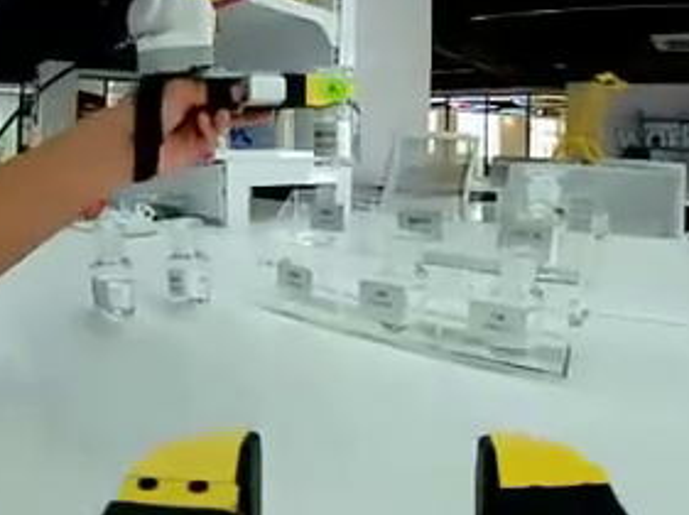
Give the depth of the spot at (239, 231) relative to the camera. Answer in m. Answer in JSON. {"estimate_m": 1.075}
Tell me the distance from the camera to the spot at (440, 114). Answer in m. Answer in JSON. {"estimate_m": 5.316}
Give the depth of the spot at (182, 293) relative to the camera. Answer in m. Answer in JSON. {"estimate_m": 0.543}
